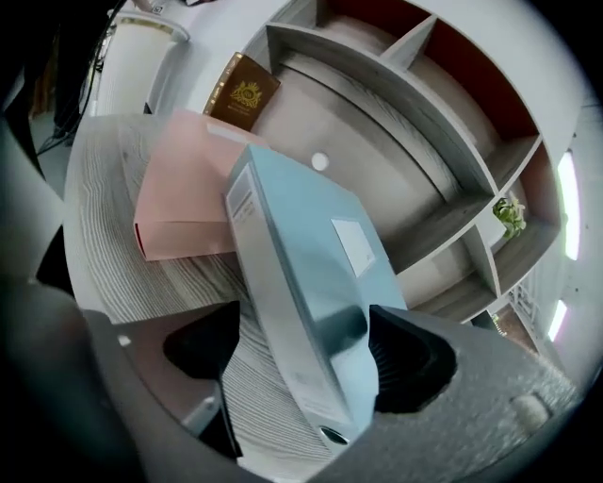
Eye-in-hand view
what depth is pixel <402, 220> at The camera is 325mm from pixel <402, 220>.
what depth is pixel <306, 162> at The camera is 373mm from pixel <306, 162>.
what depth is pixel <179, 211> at The camera is 93mm from pixel <179, 211>.
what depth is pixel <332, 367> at The camera is 60mm from pixel <332, 367>.
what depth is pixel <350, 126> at The camera is 292mm from pixel <350, 126>.
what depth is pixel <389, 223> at The camera is 343mm from pixel <389, 223>.
